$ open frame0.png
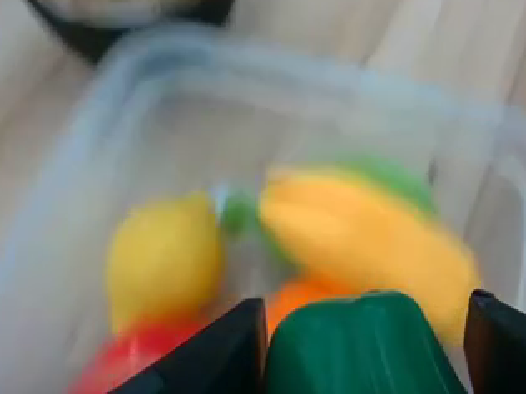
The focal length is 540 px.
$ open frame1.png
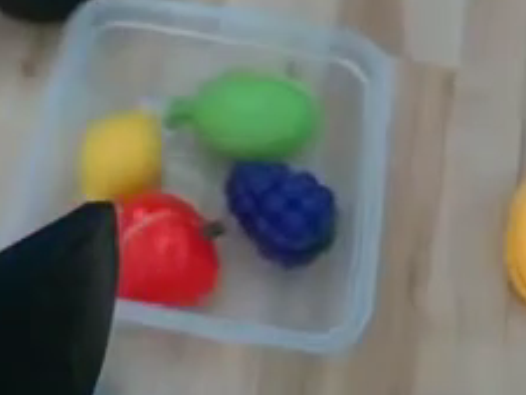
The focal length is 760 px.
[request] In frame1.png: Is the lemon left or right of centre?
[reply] Left.
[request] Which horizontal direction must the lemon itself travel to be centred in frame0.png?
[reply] Right.
